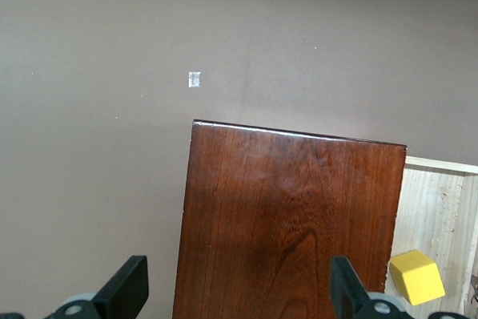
For alignment with the bright yellow block near (x=415, y=273), what lateral step should the arm take (centimeters)? Number only. Positive means left. -> -21.9
Given the gripper's current pointing direction, how far ahead of the fingertips is the bright yellow block near (x=415, y=273) (centimeters)? Number only. -> 23.8
